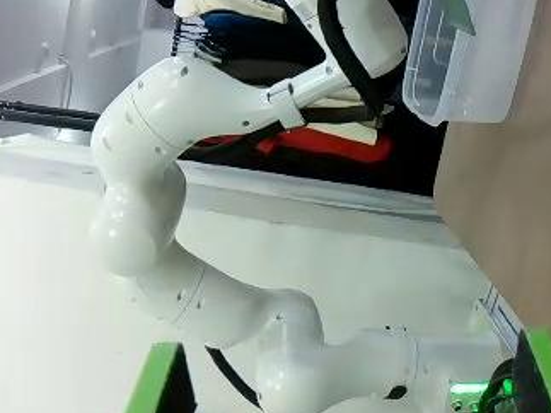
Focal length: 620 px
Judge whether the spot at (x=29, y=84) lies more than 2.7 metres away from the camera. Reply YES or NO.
YES

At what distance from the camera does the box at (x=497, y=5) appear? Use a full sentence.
From where the picture was taken, the box at (x=497, y=5) is about 0.7 metres away.

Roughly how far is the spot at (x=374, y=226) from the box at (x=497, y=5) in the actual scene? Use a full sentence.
Going straight from the spot at (x=374, y=226) to the box at (x=497, y=5) covers 1.4 metres.

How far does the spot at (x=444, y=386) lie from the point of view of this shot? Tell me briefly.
The depth of the spot at (x=444, y=386) is 0.9 metres.

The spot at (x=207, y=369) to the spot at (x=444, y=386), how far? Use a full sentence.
The vector from the spot at (x=207, y=369) to the spot at (x=444, y=386) has a length of 1.4 metres.

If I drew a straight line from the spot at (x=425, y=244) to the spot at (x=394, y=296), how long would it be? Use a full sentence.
The spot at (x=425, y=244) and the spot at (x=394, y=296) are 0.2 metres apart.

